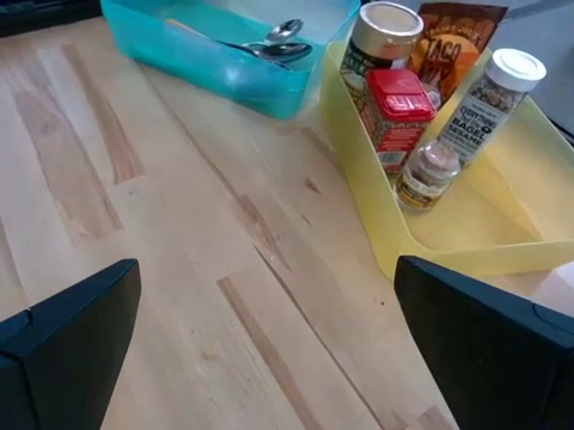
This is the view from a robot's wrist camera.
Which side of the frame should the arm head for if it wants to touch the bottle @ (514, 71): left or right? right
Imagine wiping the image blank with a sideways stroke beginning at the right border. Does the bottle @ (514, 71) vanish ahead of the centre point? yes
